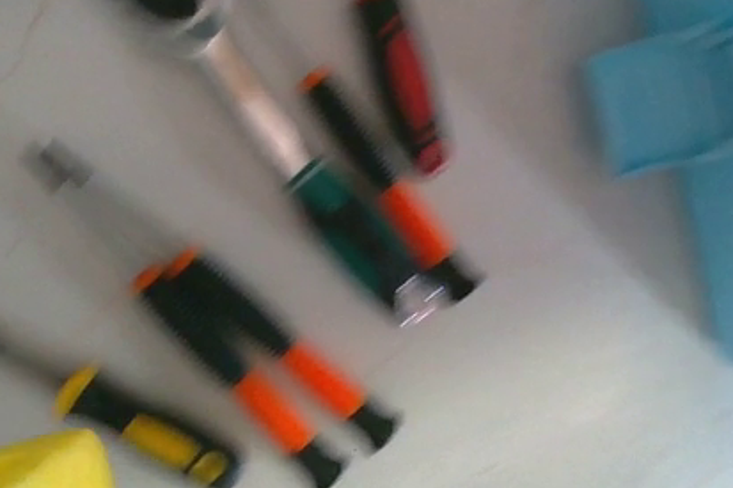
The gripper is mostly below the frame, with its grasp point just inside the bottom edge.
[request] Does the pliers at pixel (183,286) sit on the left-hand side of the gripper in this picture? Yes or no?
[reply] yes
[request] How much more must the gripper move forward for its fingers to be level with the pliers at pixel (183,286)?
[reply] approximately 4.6 inches
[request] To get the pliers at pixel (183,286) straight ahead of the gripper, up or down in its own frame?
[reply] down
